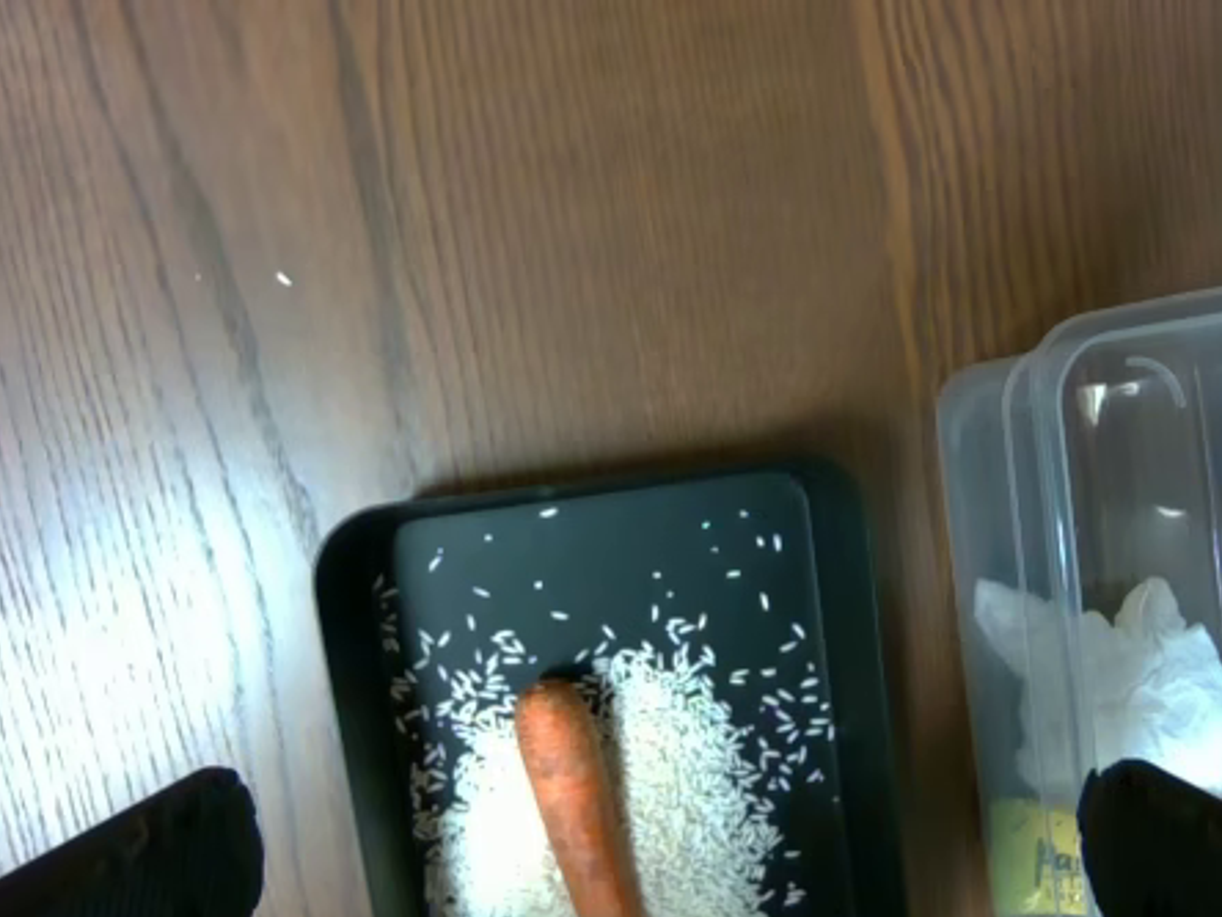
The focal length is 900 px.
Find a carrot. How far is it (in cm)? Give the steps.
Location: (579, 824)
Endpoints: (551, 848), (619, 828)
Size in the image = sqrt((619 - 551)^2 + (848 - 828)^2) = 71 px
True size ≈ 2.6 cm
Depth = focal length * true size / size in the image = 900 * 2.6 / 71 = 33.0 cm
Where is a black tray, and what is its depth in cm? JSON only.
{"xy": [353, 687], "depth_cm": 32.1}
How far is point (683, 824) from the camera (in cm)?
35.2
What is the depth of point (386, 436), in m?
0.327
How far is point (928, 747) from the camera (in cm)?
36.4
